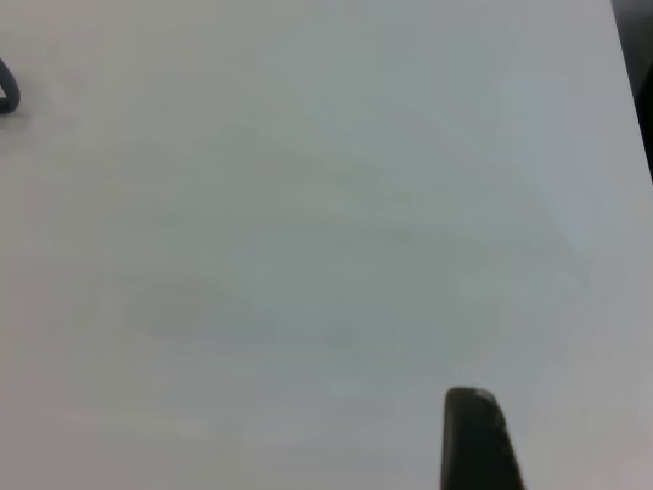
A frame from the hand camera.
The distance from the camera to pixel [424, 488] is 47.0 centimeters.
Ranking pixel [169, 146] and pixel [382, 424] by depth, the farther comes out as pixel [169, 146].
From the look of it, pixel [238, 210] is 55.9 centimeters from the camera.
The distance from the camera to pixel [204, 270] is 53.3 centimeters.
